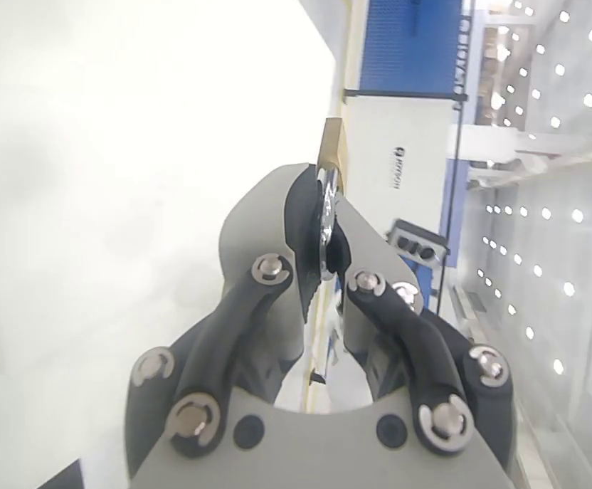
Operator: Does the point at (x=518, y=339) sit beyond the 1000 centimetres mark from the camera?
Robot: No.
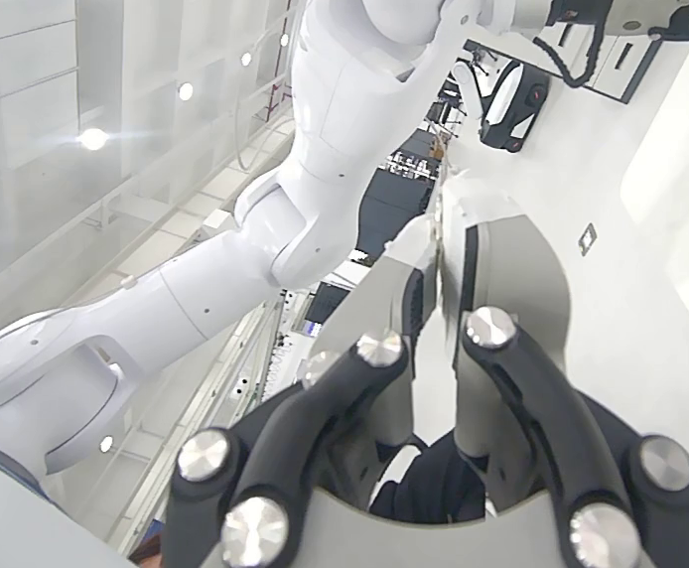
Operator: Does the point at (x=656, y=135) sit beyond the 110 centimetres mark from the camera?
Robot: No.
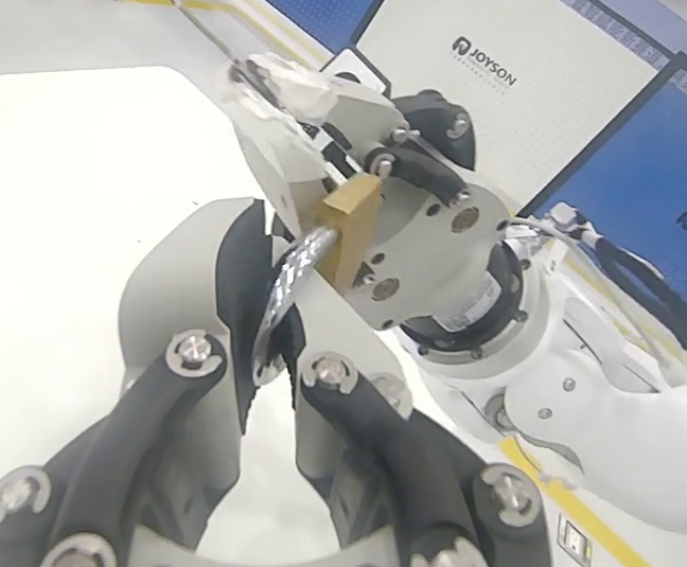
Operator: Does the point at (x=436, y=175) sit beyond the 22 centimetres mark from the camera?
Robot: No.
